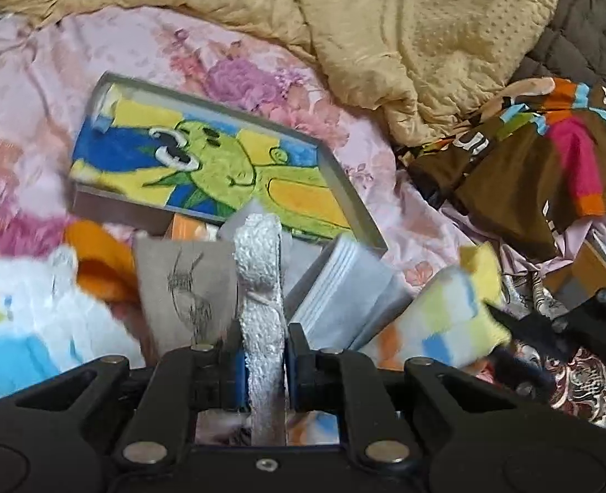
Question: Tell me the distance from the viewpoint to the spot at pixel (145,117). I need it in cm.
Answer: 50.9 cm.

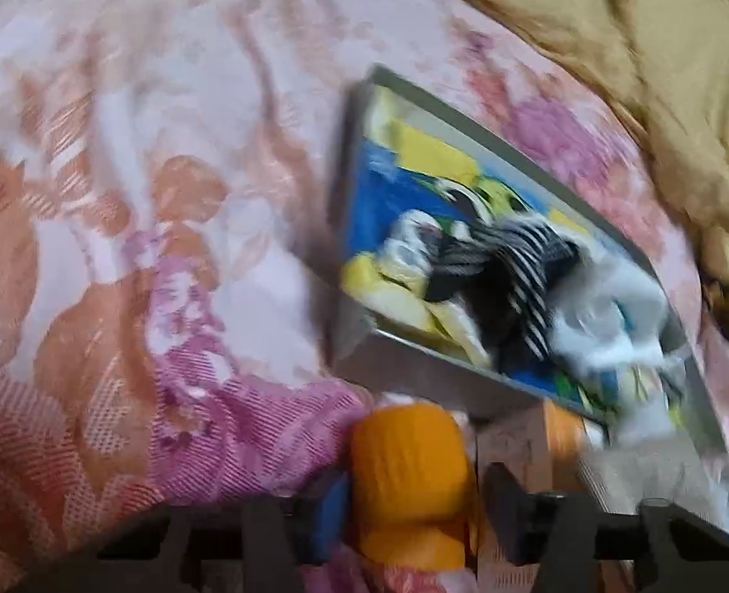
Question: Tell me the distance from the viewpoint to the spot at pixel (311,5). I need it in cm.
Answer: 36.8 cm.

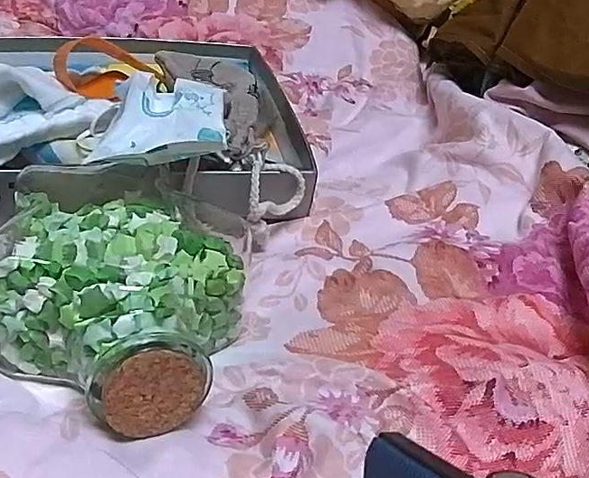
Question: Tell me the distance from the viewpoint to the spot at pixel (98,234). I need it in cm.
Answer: 33.6 cm.

